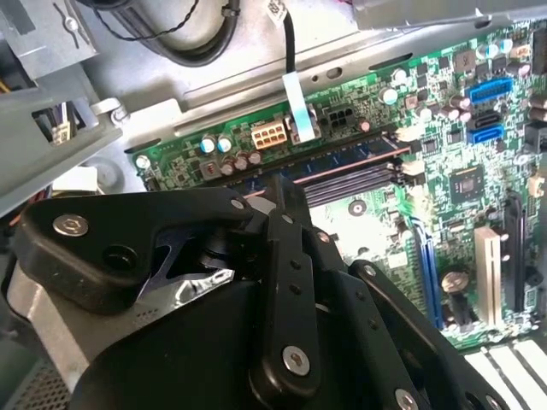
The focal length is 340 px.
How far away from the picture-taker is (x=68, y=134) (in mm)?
160

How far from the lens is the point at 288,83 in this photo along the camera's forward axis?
0.574ft

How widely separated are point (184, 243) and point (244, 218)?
0.022 meters

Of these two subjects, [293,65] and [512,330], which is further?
[512,330]

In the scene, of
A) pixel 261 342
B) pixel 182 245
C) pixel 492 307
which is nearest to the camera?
pixel 261 342

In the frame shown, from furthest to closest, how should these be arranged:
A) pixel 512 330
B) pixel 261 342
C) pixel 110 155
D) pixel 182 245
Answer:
pixel 512 330
pixel 110 155
pixel 182 245
pixel 261 342

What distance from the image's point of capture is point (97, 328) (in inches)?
2.49

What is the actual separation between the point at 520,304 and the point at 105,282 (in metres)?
0.303

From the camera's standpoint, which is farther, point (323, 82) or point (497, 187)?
point (497, 187)

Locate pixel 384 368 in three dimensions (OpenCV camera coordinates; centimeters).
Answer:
(2.3, 3.3, 6.8)

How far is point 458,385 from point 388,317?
0.086 feet

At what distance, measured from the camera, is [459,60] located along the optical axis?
184 mm

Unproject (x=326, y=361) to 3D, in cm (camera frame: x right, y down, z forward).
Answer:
(1.2, 3.4, 7.2)

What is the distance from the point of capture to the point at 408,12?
0.120 m

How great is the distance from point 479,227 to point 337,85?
14.4 cm

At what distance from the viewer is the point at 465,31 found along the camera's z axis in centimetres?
18.8

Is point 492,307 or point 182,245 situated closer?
point 182,245

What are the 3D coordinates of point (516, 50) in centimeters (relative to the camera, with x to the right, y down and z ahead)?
(13.3, -8.4, 18.2)

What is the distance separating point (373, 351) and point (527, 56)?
20.1cm

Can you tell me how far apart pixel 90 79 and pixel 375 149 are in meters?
0.169

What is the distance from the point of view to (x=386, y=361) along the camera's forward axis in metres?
0.070

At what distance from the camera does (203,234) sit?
0.104 meters

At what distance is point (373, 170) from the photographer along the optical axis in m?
0.208
